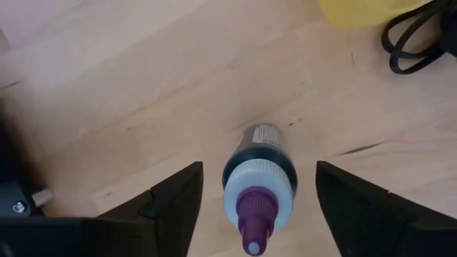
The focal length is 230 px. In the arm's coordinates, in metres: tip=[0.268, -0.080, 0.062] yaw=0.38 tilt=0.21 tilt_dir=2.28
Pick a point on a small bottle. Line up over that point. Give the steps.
Small bottle: pixel (259, 175)
Spot straight below the gripper: (251, 171)
Gap right in the image ≈ 0.003 m
Gap up in the image ≈ 0.007 m
Image right, in the arm's axes = (cos(yaw), sin(yaw)) = (cos(0.38), sin(0.38)) = (0.929, 0.371)
Image up, in the arm's axes = (-sin(yaw), cos(yaw)) = (-0.371, 0.929)
Move = gap right × image right + gap up × image up = 0.003 × (0.929, 0.371) + 0.007 × (-0.371, 0.929) = (0.000, 0.008) m
New position = tip + move = (0.268, -0.080) + (0.000, 0.008) = (0.268, -0.072) m
Length of the move = √(0.000² + 0.008²) = 0.008 m
Lined up to begin with (within 0.02 m)? 0.008 < 0.02, so yes
